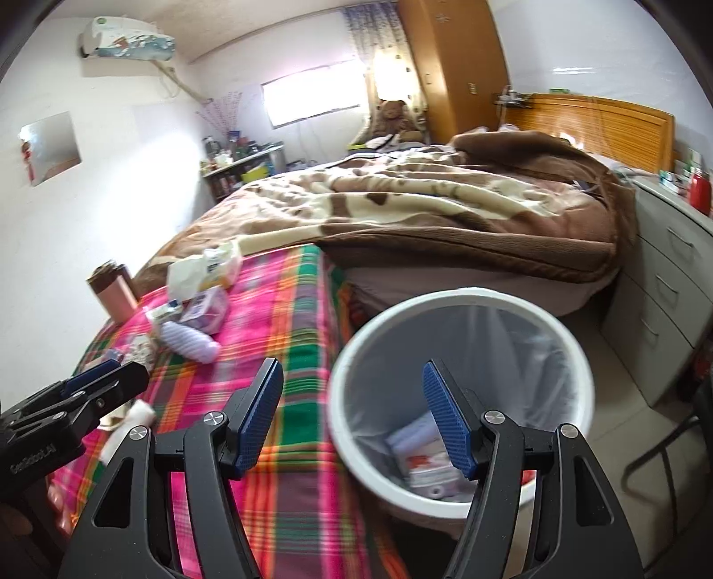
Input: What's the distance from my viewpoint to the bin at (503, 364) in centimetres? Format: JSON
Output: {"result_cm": 29.4}
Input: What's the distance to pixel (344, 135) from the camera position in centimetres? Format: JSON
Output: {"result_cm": 234.1}
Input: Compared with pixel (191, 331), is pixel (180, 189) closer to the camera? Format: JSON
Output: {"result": false}
